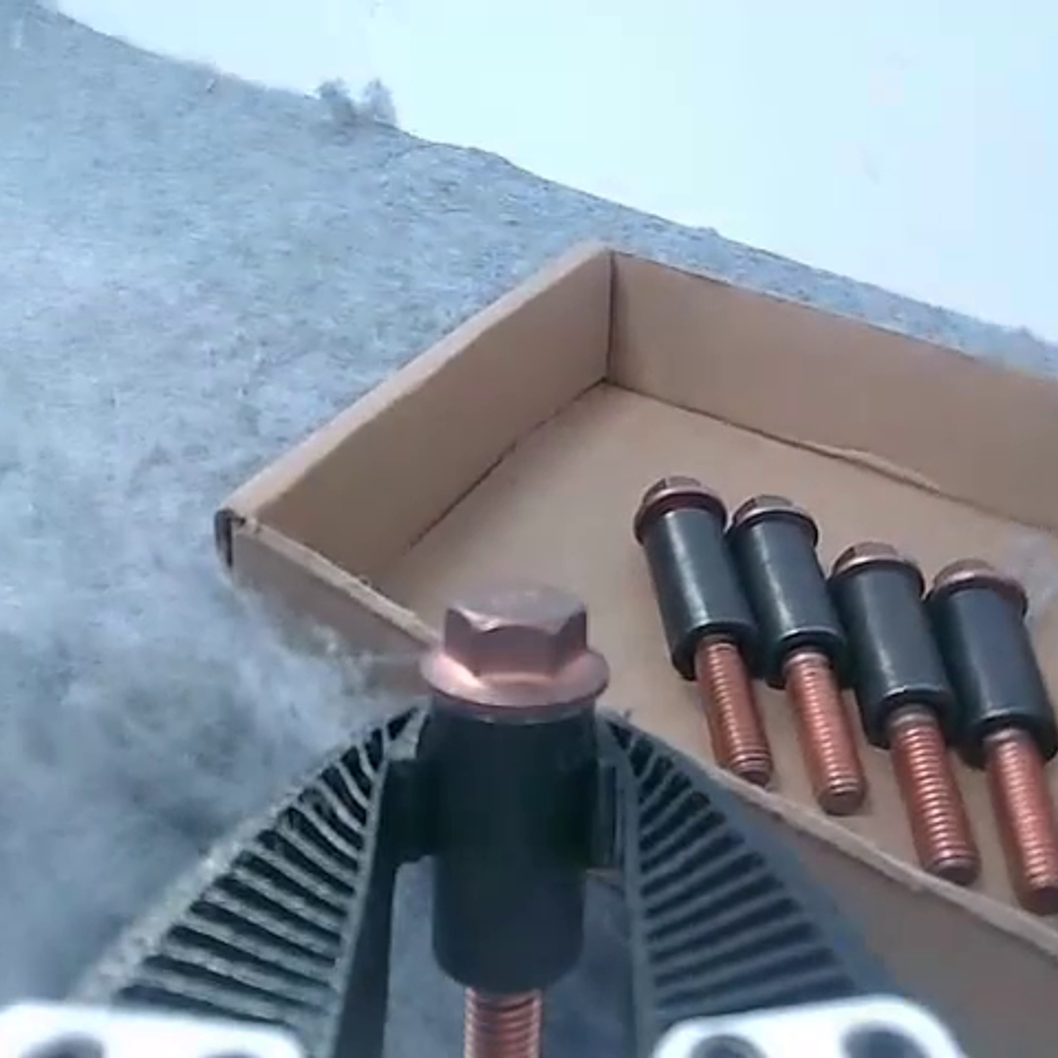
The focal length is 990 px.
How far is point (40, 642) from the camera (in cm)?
18.6
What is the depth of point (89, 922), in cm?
14.5
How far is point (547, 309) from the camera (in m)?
0.251
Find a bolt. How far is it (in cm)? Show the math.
Position in the image: (710, 627)
Edges: (669, 644), (754, 621)
Size in pixels = sqrt((754 - 669)**2 + (644 - 621)**2) = 88 px
True size ~ 1.8 cm
Distance = focal length * true size / size in pixels = 990 * 1.8 / 88 = 20.2 cm
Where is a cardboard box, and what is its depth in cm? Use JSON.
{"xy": [499, 461], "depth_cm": 25.5}
